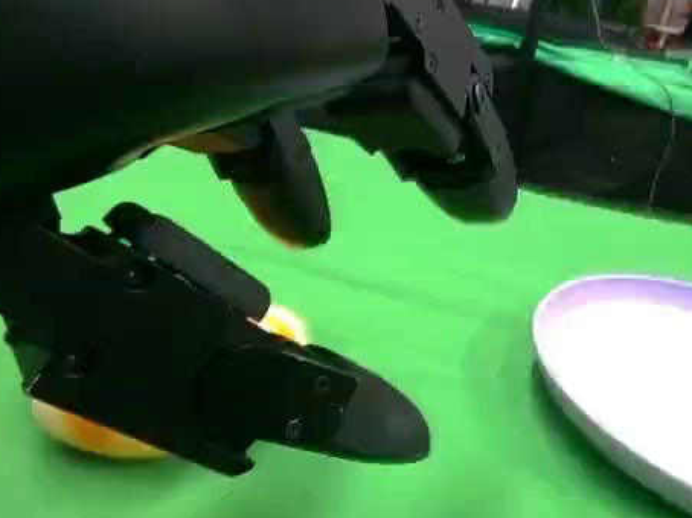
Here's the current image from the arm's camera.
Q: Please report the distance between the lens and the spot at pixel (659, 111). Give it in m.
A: 0.846
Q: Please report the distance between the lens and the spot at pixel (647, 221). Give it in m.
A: 0.560
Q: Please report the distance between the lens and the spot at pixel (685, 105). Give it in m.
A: 0.831
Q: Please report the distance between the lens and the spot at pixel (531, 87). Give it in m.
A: 0.901
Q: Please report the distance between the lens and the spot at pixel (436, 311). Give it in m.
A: 0.346
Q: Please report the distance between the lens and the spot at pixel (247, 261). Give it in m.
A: 0.375
